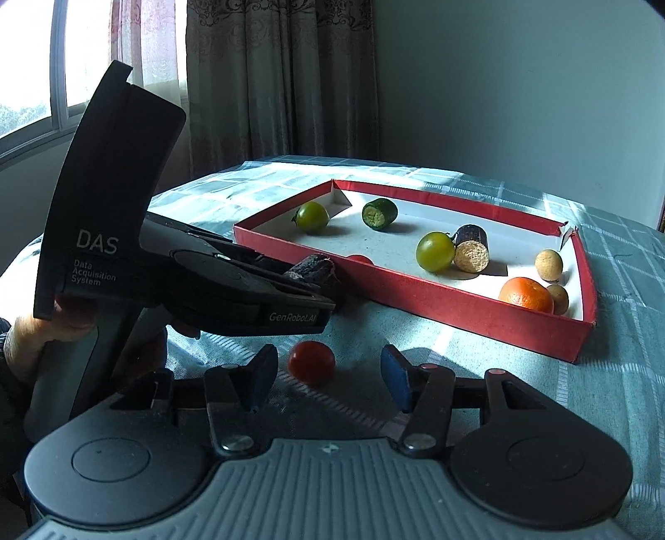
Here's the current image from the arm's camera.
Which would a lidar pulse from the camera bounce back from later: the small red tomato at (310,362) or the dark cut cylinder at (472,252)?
the dark cut cylinder
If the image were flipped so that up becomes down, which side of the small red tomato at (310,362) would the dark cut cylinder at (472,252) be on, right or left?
right
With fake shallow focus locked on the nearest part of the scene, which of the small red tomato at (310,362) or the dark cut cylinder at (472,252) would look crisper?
the small red tomato
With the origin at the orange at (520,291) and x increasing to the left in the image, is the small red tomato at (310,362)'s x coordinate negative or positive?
positive
